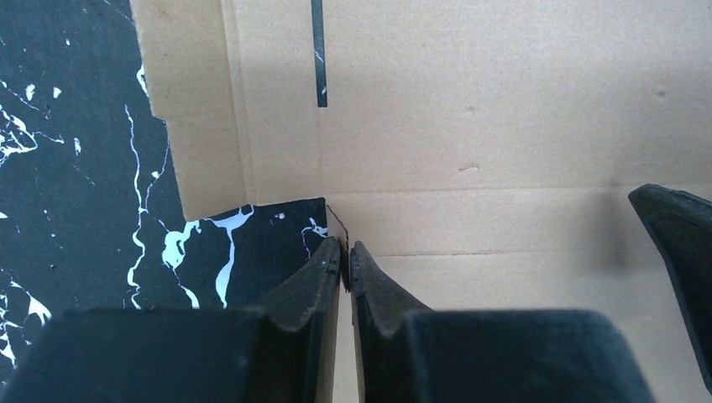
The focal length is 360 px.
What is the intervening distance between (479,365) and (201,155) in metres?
0.150

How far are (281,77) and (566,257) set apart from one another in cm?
15.4

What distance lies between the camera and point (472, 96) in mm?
151

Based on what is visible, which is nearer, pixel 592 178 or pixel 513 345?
pixel 513 345

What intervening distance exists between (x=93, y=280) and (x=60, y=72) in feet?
0.332

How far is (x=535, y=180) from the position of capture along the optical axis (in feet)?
0.527

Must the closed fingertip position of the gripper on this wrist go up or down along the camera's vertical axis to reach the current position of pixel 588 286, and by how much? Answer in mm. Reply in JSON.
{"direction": "down", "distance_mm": 22}

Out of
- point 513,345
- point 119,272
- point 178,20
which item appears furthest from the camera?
point 119,272

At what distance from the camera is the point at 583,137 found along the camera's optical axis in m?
0.155

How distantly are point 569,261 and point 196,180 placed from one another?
0.579 feet

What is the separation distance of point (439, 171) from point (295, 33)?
84mm

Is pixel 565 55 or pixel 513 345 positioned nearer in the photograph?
pixel 513 345

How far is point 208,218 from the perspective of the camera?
17.3 cm

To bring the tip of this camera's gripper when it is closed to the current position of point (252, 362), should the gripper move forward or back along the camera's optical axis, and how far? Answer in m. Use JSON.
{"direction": "back", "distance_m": 0.109}

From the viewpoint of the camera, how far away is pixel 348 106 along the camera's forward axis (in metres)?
0.154

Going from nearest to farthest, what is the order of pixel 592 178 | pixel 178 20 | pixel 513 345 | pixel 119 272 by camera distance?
pixel 513 345 → pixel 178 20 → pixel 592 178 → pixel 119 272

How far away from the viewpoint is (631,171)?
15.9 cm

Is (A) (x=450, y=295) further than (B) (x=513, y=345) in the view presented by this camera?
Yes

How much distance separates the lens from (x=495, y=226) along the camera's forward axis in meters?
0.168

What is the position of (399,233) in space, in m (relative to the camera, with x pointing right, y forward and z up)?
(0.023, 0.170, -0.014)

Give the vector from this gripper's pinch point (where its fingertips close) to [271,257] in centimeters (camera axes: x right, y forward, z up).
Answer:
(-3.6, 2.8, -0.8)

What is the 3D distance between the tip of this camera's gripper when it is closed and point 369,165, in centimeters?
3.9

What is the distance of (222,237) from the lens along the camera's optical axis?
0.176m

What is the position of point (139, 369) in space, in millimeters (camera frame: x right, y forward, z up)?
(-18, 31, -14)

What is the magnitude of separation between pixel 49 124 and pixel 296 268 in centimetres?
13.0

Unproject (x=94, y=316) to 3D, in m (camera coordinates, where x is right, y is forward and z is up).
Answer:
(-0.024, 0.034, -0.011)

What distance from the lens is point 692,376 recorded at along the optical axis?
0.188 meters
